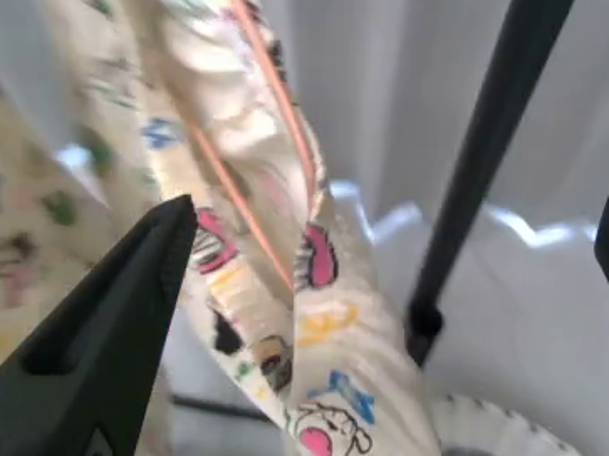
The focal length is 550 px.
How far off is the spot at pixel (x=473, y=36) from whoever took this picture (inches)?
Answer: about 31.6 inches
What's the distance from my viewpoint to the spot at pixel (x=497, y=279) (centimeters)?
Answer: about 118.2 centimeters
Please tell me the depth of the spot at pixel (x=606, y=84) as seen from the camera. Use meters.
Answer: about 0.819 meters
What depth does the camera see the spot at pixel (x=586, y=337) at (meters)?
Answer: about 1.111 meters
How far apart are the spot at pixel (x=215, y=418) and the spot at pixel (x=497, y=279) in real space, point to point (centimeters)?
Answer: about 66.1 centimeters
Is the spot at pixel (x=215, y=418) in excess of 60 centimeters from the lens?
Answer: yes
